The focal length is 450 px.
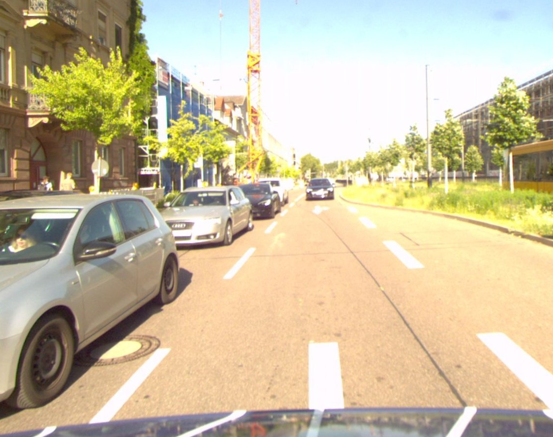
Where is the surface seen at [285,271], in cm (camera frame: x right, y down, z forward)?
(21, 94, 823)

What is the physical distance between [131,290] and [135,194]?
2119 centimetres

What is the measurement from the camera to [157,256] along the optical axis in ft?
18.8

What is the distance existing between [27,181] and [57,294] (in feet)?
59.0

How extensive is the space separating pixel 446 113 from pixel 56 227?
26.7m

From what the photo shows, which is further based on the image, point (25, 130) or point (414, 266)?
point (25, 130)

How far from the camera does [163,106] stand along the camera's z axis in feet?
99.4

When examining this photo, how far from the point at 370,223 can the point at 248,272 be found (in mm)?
8040

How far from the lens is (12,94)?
1846cm

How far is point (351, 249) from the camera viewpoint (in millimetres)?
10215

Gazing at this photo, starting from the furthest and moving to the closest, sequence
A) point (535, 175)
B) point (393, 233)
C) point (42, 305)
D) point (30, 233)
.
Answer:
point (535, 175) > point (393, 233) > point (30, 233) > point (42, 305)

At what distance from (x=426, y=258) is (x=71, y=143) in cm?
1937

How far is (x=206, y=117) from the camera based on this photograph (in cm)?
3587

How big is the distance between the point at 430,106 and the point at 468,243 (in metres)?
24.2

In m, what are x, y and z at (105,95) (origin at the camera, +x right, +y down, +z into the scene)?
(-5.79, -4.28, 15.82)

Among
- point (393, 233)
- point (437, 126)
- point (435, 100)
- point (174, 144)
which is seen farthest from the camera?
point (435, 100)

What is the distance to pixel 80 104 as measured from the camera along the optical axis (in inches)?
634

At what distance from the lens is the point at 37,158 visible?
2135 cm

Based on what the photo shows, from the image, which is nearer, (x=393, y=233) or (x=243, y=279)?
(x=243, y=279)

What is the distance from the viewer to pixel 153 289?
549 cm

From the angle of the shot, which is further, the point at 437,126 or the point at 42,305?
the point at 437,126

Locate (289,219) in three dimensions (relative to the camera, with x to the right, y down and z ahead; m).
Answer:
(0.62, -0.01, 18.00)

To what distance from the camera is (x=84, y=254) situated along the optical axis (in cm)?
481
